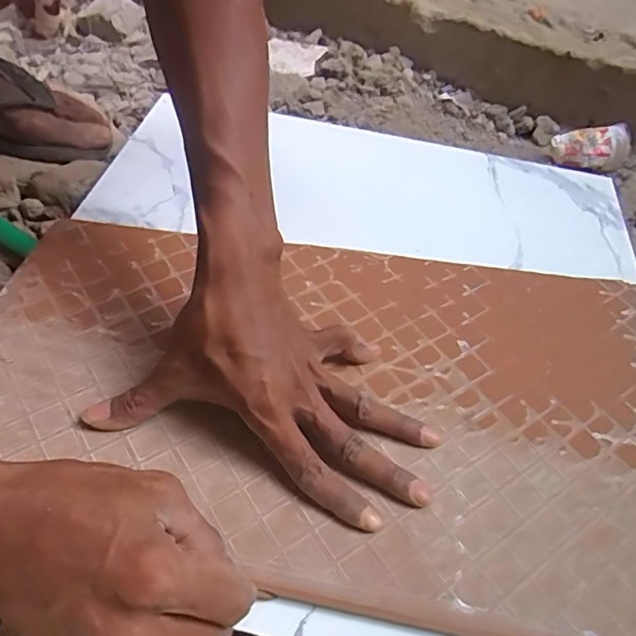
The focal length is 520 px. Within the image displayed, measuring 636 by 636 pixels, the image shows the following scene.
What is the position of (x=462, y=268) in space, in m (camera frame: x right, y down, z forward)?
(0.120, -0.040, 0.435)

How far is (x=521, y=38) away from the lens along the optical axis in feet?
2.56

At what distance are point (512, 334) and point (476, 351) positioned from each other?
0.119 ft

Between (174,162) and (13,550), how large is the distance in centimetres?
39.5

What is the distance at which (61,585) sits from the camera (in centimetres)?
18.5

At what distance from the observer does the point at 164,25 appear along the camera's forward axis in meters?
0.29

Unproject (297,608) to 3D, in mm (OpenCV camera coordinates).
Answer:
(-11, 154, 265)

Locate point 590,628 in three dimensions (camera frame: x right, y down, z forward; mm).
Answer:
(143, 164, 265)

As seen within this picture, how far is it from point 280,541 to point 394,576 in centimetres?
6.5

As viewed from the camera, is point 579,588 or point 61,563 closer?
point 61,563

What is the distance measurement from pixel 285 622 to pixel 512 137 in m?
0.78

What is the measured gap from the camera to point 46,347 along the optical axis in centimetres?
34.6

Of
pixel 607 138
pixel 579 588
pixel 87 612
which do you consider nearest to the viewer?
pixel 87 612

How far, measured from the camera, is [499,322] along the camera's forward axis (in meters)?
0.40

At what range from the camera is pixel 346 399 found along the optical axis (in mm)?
322

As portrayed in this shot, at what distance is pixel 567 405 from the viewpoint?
1.174 ft

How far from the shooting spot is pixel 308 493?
0.29 metres

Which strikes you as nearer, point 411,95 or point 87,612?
point 87,612

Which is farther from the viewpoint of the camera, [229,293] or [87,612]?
[229,293]

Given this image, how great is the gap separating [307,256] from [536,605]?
289 millimetres

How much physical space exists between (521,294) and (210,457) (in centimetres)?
27.7

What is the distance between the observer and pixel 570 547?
11.52 inches

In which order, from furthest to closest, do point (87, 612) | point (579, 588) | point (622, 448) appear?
1. point (622, 448)
2. point (579, 588)
3. point (87, 612)
